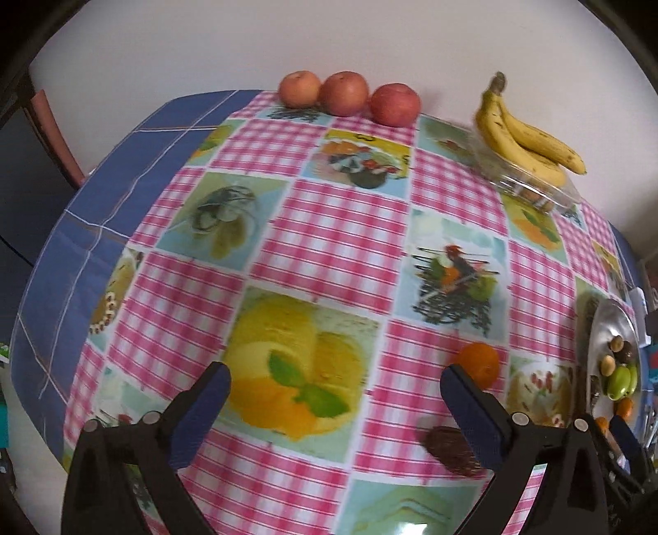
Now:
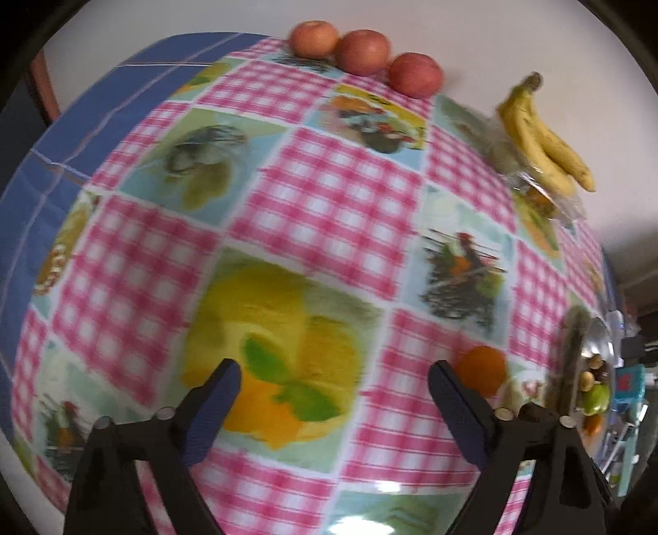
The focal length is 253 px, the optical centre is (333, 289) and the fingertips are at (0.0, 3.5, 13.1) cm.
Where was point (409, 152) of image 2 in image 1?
[394, 182]
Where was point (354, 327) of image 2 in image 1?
[356, 338]
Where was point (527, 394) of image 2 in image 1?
[538, 386]
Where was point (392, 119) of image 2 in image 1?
[377, 155]
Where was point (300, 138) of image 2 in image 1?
[298, 189]
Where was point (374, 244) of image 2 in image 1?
[368, 269]
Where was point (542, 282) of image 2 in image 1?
[541, 276]
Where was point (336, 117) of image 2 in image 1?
[327, 164]
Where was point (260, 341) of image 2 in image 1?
[280, 355]
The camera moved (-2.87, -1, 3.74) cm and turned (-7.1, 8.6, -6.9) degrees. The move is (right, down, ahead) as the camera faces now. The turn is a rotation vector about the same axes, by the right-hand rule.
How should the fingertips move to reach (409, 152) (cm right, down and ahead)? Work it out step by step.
Match in image 1: (394, 182)
Lens distortion: too large to triangulate
Depth ≈ 21.3 cm
Right of the camera ≈ 7.5 cm
Down from the camera ≈ -13.4 cm
Offset = (right, down, depth) - fingertips = (7.5, -13.4, 21.3) - (0.0, 3.5, 13.1) = (7.5, -16.9, 8.2) cm
Would closing now pinch that exact spot? no
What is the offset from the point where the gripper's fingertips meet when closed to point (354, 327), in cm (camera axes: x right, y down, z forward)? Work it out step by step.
Match in image 1: (356, 338)
Lens distortion: small
Corrected for the turn = (356, 338) rotated by (7.1, -8.6, 6.9) degrees = (314, 306)
Parallax in x = 314 - 354 = -40 px
Pixels from centre = 314 - 333 = -19 px
Depth = (focal length × move right - pixels from centre × move ahead) / parallax = (253 × (-2.87) - (-19) × 3.74) / (-40) = (-726.11 - (-71.06)) / (-40) = -655.05 / (-40) = 16.4 cm
Right of the camera = (x - centre x) × depth / focal length = (354 - 333) × 16.4 / 253 = 1.4 cm
Down from the camera = (y - centre y) × depth / focal length = (327 - 289) × 16.4 / 253 = 2.5 cm
Offset = (right, down, depth) - fingertips = (1.4, 2.5, 16.4) - (0.0, 3.5, 13.1) = (1.4, -1.0, 3.3) cm
Would closing now pinch that exact spot? no
